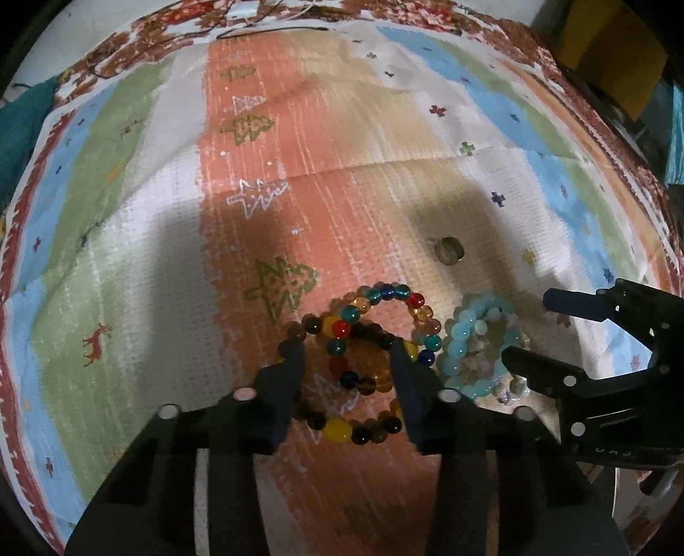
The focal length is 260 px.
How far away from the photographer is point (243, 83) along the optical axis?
0.696 ft

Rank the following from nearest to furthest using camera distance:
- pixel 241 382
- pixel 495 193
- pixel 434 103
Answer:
pixel 241 382, pixel 495 193, pixel 434 103

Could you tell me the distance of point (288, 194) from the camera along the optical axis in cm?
16.8

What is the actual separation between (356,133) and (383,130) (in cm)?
2.6

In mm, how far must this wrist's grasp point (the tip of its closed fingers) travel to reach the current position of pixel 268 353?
42

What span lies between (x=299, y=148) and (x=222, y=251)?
0.327 feet

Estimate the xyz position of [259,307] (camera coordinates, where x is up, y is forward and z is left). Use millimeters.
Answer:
(-14, 141, 49)

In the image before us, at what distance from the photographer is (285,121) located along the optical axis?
18.8 centimetres

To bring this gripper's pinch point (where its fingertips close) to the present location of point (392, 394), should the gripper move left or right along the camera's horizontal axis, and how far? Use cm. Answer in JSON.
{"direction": "right", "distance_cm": 2.5}

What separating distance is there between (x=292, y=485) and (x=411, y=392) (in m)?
0.088

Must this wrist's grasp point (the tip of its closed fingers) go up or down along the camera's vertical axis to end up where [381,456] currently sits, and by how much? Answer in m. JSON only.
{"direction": "down", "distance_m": 0.059}

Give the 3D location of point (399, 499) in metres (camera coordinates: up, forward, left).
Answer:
(-0.123, 0.110, -0.030)

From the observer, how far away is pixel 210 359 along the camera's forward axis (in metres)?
0.126

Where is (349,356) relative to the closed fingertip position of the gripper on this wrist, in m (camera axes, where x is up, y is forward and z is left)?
(-0.005, 0.007, -0.002)

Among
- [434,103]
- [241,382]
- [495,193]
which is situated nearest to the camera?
[241,382]

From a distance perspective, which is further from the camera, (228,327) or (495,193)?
(495,193)

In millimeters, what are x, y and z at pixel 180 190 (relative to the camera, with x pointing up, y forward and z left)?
(66, 153, 119)

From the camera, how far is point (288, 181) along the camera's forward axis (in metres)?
0.172

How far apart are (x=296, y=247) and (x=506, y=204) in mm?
182

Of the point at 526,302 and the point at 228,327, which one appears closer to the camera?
the point at 228,327

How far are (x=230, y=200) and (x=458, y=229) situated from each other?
16.2 cm

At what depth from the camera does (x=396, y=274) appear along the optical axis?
0.519ft

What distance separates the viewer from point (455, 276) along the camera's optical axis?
0.164m

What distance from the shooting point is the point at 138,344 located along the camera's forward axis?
0.392ft

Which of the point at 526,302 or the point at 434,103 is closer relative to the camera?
the point at 526,302

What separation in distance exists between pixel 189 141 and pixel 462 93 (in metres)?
0.316

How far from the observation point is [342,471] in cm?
11.3
